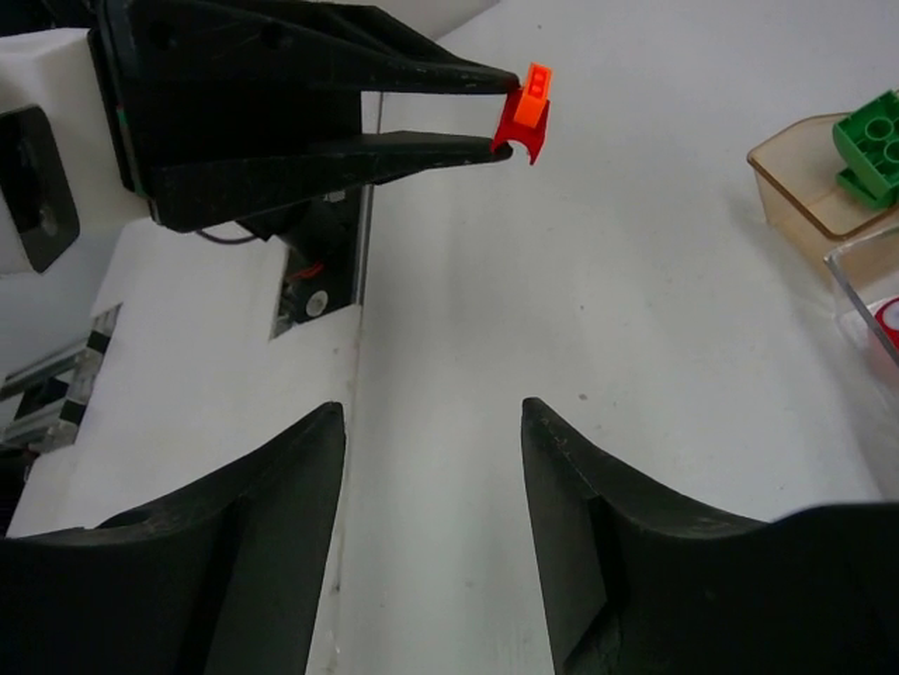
Q: Report the depth value at the smaller orange brick.
A: 0.180 meters
Q: For alignment with the tan-orange translucent bin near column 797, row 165, is a rightward move of the end effector required?
A: Yes
Q: If the gripper were to line up with the smaller orange brick, would it shift left or right?
A: Right
Q: tcp to the tan-orange translucent bin along the approach axis, how far
A: 0.207 meters
